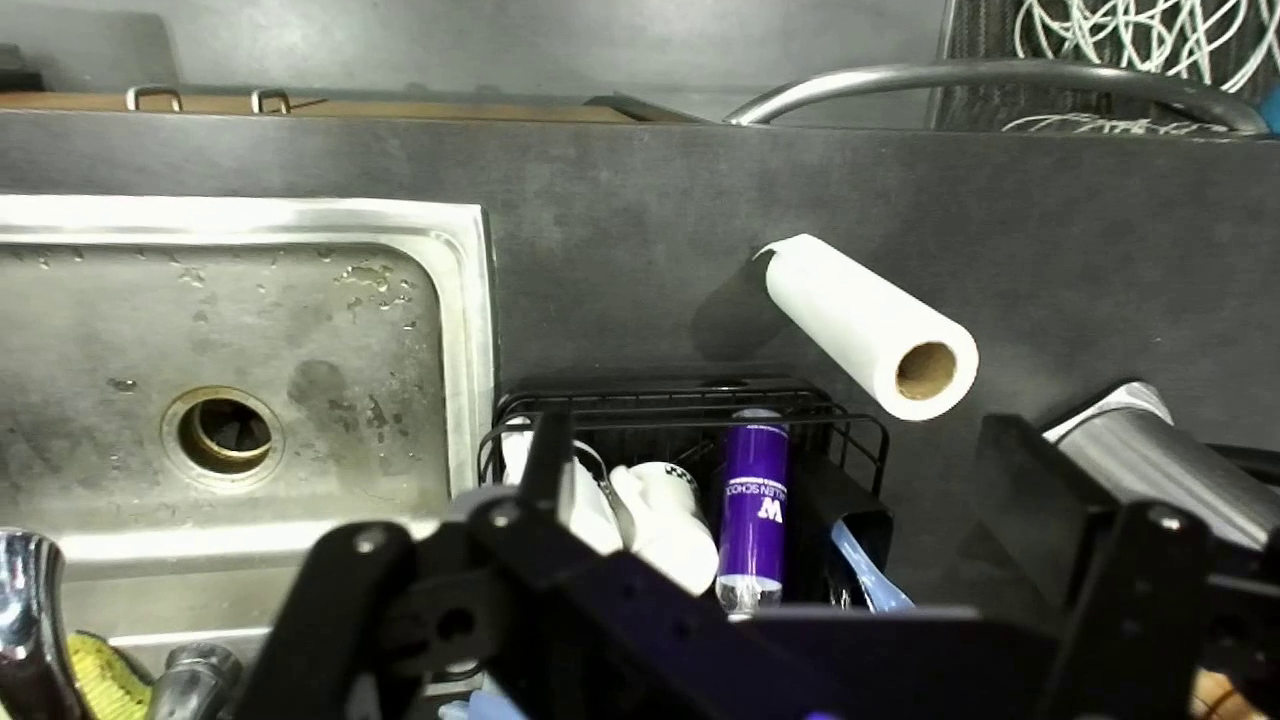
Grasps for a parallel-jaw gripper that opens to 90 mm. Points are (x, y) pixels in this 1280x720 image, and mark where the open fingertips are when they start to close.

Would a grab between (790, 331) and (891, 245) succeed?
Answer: No

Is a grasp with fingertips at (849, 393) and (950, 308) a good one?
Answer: Yes

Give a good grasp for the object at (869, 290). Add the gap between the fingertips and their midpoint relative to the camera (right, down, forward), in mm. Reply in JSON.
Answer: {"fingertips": [[856, 406], [943, 295]], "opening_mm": 87, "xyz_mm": [164, -5, 465]}

